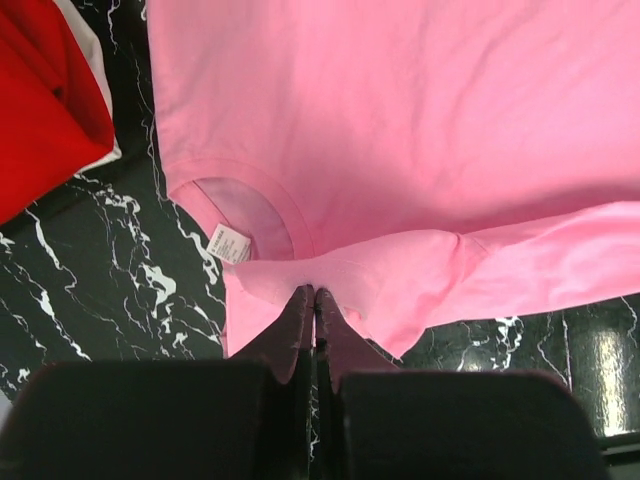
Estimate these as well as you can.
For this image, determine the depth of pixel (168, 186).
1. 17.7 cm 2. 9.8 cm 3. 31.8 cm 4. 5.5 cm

3.

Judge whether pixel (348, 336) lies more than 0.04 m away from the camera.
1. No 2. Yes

2.

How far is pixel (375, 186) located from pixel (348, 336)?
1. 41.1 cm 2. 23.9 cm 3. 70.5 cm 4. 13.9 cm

2.

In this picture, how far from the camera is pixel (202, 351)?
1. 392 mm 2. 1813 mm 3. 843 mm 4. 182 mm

1.

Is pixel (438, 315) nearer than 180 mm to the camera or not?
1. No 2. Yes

1.

